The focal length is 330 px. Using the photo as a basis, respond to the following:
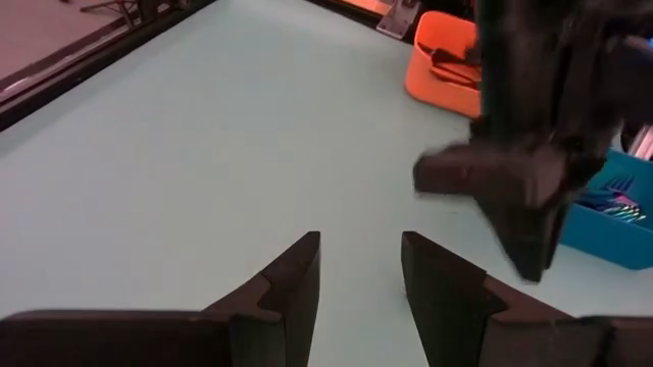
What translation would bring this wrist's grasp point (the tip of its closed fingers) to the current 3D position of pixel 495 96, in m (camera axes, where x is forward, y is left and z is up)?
(0.071, -0.081, 0.069)

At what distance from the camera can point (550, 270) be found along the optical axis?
35.6 cm

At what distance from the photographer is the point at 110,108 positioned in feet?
1.241

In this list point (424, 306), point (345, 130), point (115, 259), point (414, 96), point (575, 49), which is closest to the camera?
point (424, 306)

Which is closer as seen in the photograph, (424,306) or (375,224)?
(424,306)

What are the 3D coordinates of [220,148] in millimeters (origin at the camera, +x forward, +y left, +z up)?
(374, 123, 44)

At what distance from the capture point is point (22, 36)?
1720 millimetres

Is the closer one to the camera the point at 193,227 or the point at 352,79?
the point at 193,227

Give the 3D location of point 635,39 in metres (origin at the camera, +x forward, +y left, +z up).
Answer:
(0.162, -0.151, 0.073)

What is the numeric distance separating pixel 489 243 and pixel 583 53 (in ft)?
0.818

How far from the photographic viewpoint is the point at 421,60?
1.482ft

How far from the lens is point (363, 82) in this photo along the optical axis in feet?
1.660

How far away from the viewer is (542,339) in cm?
4.5

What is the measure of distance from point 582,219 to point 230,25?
0.551 metres

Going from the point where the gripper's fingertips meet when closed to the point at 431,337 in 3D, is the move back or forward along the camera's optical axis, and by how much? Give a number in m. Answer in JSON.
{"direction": "back", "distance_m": 0.028}

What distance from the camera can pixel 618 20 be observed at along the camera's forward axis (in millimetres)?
161

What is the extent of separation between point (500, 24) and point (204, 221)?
28.0cm

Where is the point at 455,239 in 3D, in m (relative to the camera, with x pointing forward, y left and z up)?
(0.358, -0.137, -0.057)

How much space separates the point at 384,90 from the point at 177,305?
398 mm

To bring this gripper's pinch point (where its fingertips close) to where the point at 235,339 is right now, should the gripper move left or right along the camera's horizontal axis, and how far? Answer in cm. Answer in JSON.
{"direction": "left", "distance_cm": 2.1}

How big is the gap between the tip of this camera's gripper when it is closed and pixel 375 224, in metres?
0.245

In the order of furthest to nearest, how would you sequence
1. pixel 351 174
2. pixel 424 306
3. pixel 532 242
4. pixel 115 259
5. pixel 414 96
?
pixel 414 96 → pixel 351 174 → pixel 115 259 → pixel 532 242 → pixel 424 306

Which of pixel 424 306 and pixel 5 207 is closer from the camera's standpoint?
pixel 424 306

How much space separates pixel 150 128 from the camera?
372 mm

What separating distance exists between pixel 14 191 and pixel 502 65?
0.403 m

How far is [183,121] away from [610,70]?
38.5 cm

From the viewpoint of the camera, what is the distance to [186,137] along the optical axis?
14.74 inches
